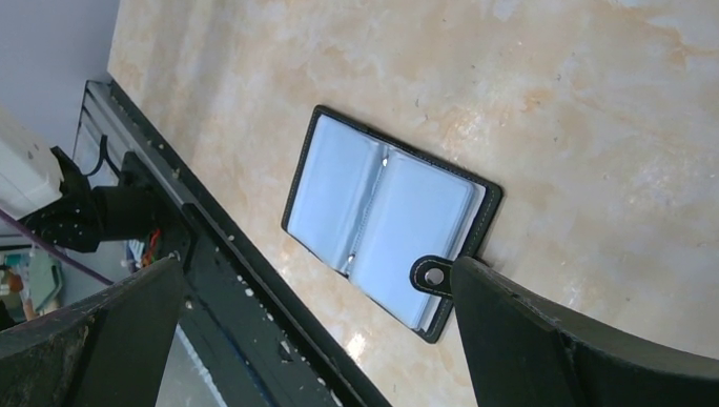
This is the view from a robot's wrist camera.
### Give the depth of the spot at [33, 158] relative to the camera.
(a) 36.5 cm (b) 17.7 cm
a

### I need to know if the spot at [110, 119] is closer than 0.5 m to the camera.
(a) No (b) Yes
a

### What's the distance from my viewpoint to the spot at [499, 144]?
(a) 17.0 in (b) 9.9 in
b

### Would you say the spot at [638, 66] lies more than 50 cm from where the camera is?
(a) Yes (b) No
b

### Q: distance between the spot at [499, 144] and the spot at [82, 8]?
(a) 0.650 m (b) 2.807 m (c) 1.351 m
a

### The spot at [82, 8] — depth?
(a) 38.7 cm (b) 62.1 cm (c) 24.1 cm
b

